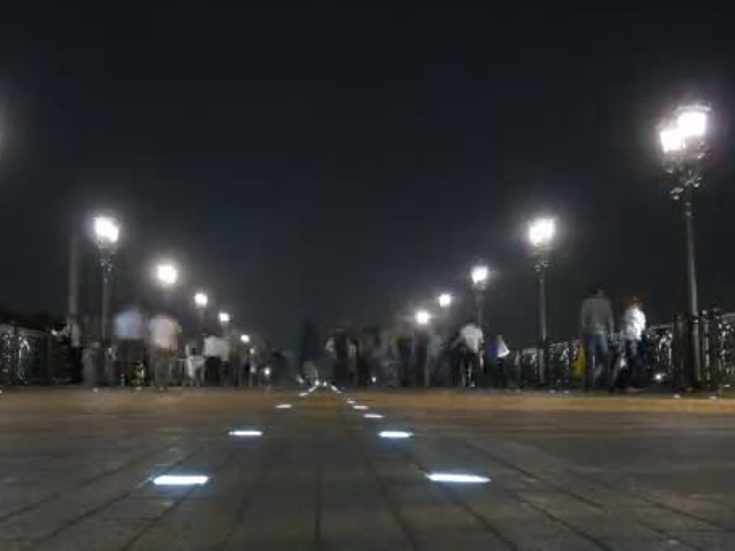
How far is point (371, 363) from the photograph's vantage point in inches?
1532

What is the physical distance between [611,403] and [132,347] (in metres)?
12.7

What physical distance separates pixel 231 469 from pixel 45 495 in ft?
4.03

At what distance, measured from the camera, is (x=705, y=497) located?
184 inches

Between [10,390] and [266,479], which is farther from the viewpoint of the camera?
[10,390]

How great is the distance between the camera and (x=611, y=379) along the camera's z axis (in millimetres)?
23163

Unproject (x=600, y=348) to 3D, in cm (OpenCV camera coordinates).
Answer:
(450, 142, 2287)

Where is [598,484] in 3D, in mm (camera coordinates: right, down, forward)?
(997, 900, 5106)

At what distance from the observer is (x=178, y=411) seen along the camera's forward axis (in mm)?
12514

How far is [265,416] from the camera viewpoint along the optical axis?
11252 mm

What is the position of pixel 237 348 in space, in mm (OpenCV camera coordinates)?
(-5521, 3121, 49967)

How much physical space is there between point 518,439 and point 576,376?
2297 cm

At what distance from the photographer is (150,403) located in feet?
50.2

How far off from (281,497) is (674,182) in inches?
869

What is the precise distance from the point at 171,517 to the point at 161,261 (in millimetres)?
39982

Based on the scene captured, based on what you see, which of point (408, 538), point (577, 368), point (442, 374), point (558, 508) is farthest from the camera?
point (442, 374)

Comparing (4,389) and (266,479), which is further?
(4,389)

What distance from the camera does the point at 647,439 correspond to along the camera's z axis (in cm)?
812

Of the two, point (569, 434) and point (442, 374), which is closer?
point (569, 434)

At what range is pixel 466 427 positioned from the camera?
31.5 feet

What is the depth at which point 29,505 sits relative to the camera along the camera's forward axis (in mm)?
4251

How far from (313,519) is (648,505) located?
1295 millimetres

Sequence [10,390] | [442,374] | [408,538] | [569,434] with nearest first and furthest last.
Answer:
1. [408,538]
2. [569,434]
3. [10,390]
4. [442,374]
